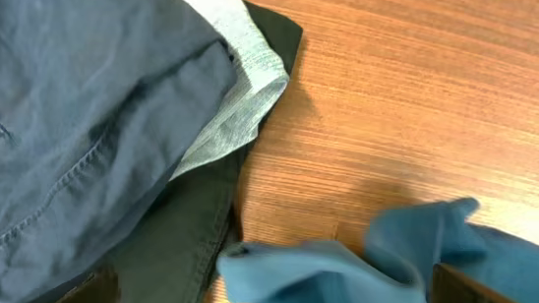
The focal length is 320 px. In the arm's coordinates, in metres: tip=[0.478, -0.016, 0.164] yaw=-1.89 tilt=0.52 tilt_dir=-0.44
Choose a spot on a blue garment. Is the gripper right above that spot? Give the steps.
Blue garment: pixel (99, 77)
Spot straight below the gripper: (261, 218)
Error right in the picture ≈ -0.077 m
Error up in the picture ≈ 0.077 m
Picture right, in the arm's axes = (cos(yaw), sin(yaw)) = (cos(-1.89), sin(-1.89)) = (-0.314, -0.949)
Picture up, in the arm's axes = (-sin(yaw), cos(yaw)) = (0.949, -0.314)
Move = error right * picture right + error up * picture up = -0.077 * (-0.314, -0.949) + 0.077 * (0.949, -0.314) = (0.097, 0.049) m
New position = tip + move = (0.478, -0.016) + (0.097, 0.049) = (0.575, 0.033) m
Distance to move = sqrt(0.097^2 + 0.049^2) = 0.109 m
Lined up (within 0.02 m)? 0.109 >= 0.02, so no
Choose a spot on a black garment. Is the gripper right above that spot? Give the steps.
Black garment: pixel (162, 261)
Spot straight below the gripper: (261, 218)
Error right in the picture ≈ -0.071 m
Error up in the picture ≈ -0.027 m
Picture right, in the arm's axes = (cos(yaw), sin(yaw)) = (cos(-1.89), sin(-1.89)) = (-0.314, -0.949)
Picture up, in the arm's axes = (-sin(yaw), cos(yaw)) = (0.949, -0.314)
Move = error right * picture right + error up * picture up = -0.071 * (-0.314, -0.949) + (-0.027) * (0.949, -0.314) = (-0.003, 0.076) m
New position = tip + move = (0.478, -0.016) + (-0.003, 0.076) = (0.475, 0.060) m
Distance to move = sqrt((-0.003)^2 + 0.076^2) = 0.076 m
Lined up (within 0.02 m)? 0.076 >= 0.02, so no
